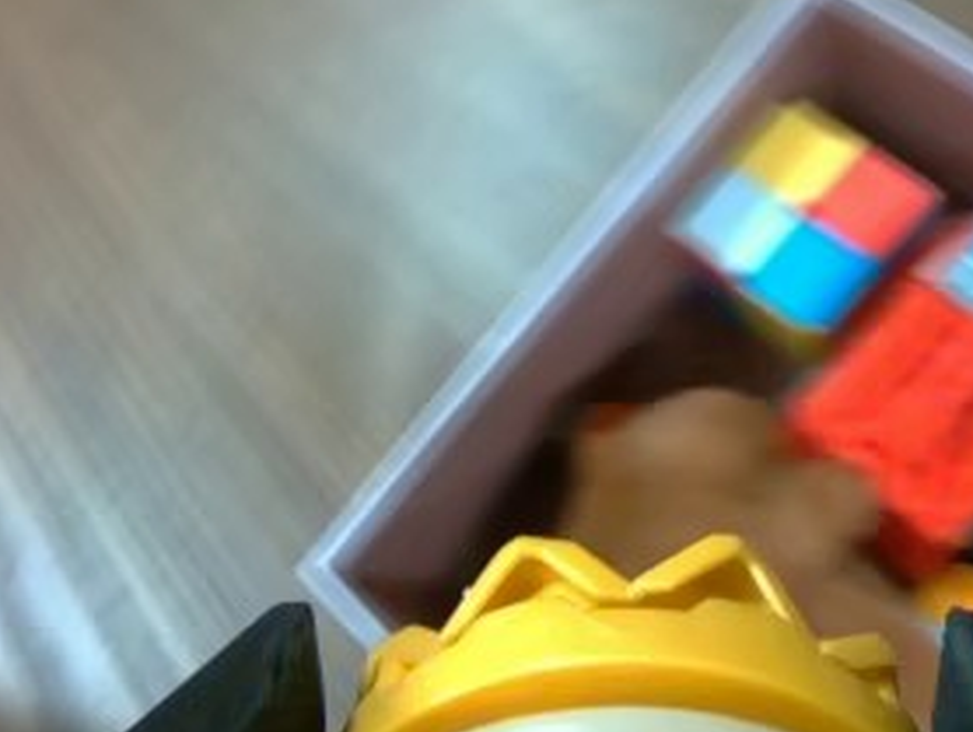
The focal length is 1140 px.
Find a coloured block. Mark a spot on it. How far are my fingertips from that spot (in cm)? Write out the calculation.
Where the fingertips would meet: pixel (641, 662), depth ≈ 9.5 cm
Coloured block: pixel (876, 208), depth ≈ 30.5 cm
Forward = object depth - fingertip depth = 30.5 - 9.5 = 21.0 cm
Right of the fingertips ≈ 6.3 cm
Down from the fingertips ≈ -4.5 cm
Total distance = sqrt(forward^2 + right^2 + down^2) = sqrt(21.0^2 + 6.3^2 + (-4.5)^2) = 22.4 cm
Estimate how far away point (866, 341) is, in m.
0.272
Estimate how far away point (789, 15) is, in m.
0.285
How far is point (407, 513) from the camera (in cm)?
27.6
